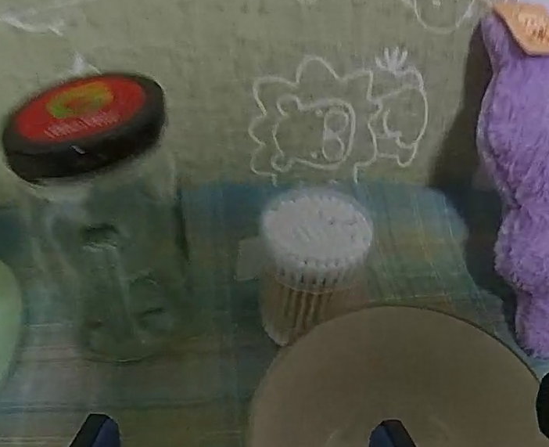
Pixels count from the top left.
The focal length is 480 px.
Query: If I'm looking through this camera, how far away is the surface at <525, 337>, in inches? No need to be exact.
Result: About 10 inches.
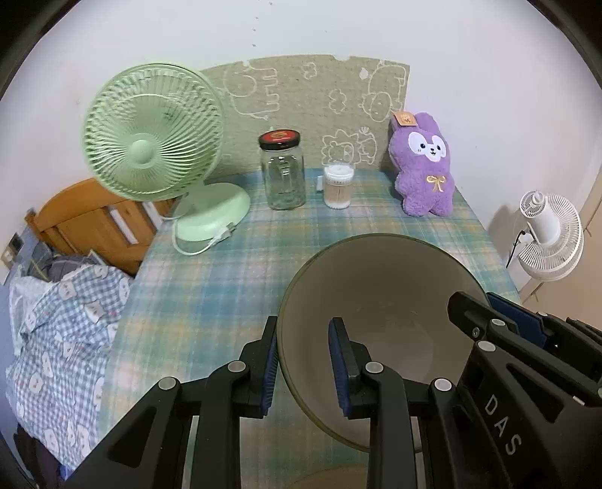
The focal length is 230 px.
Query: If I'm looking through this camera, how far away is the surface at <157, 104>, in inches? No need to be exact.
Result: About 7 inches.
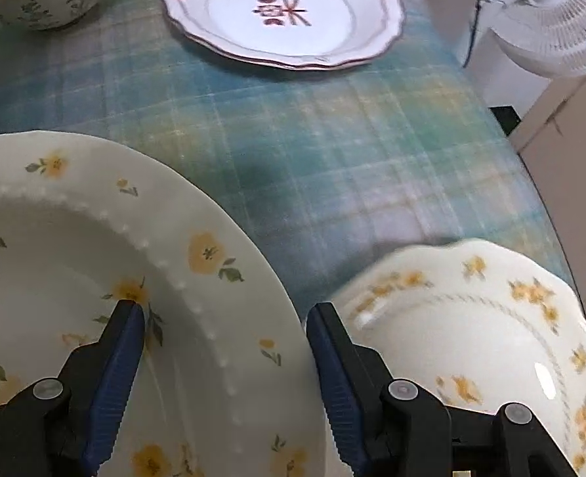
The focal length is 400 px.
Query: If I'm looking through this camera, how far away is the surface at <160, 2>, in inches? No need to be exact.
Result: About 11 inches.
